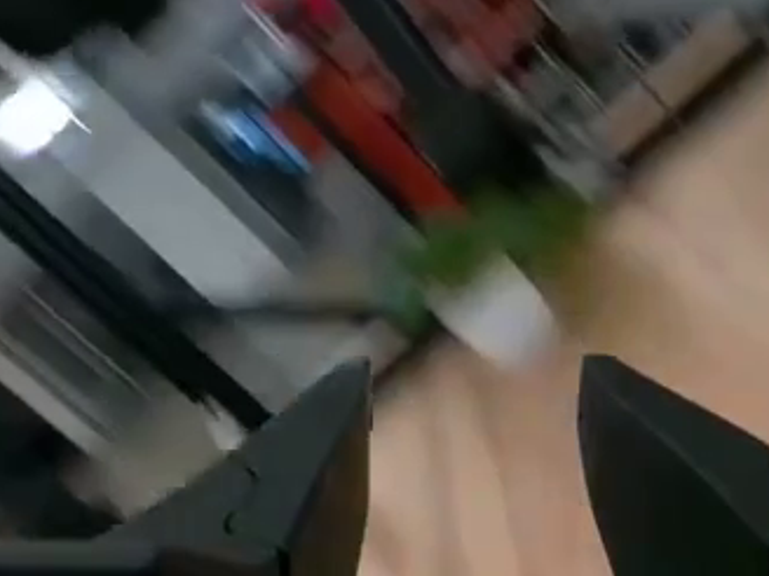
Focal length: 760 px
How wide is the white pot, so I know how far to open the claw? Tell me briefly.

Around 6.3 cm across.

